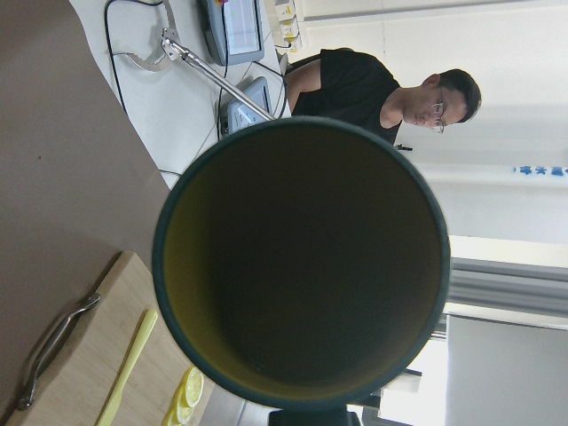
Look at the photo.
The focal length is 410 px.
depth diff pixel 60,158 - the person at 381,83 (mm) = -1180
